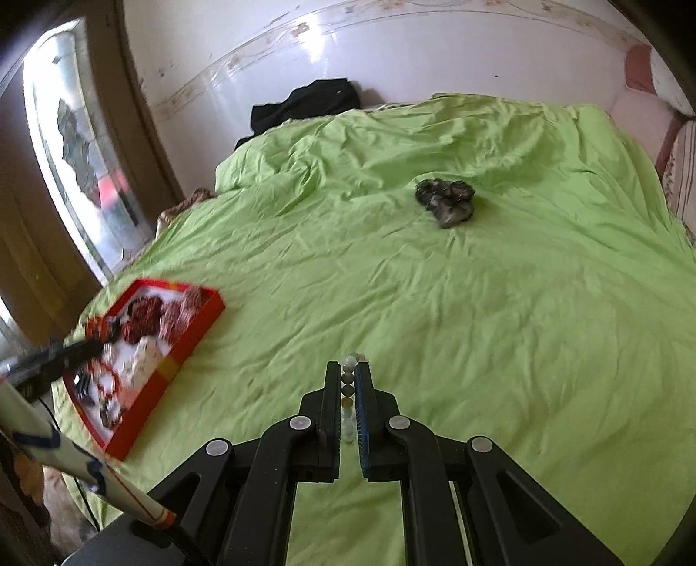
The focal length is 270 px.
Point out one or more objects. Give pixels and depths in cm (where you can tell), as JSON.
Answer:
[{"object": "white wall", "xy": [435, 52]}, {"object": "wrinkled green bedsheet", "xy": [478, 304], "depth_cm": 25.5}]

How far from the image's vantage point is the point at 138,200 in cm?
89.0

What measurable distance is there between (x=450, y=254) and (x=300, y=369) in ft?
0.758

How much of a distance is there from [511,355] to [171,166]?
1.448 metres

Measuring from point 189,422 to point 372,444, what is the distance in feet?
0.761

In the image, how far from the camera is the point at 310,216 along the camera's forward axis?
506 mm

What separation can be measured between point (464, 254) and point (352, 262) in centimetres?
15.0

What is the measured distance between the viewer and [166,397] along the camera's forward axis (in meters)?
0.247

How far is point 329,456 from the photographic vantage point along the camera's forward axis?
70mm

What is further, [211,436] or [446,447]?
[211,436]

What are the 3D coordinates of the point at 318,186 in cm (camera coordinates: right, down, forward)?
(-5.5, -24.8, 54.5)

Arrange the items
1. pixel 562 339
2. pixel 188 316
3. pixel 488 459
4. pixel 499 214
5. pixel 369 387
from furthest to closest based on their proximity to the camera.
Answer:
pixel 499 214 > pixel 188 316 > pixel 562 339 > pixel 369 387 > pixel 488 459

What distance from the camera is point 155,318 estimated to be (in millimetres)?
318

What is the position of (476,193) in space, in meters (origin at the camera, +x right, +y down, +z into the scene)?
(0.228, -0.182, 0.392)

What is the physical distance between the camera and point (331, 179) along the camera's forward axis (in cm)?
52.2

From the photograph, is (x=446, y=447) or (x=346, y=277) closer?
(x=446, y=447)

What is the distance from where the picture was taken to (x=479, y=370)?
0.670 ft

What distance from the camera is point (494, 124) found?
36.3cm
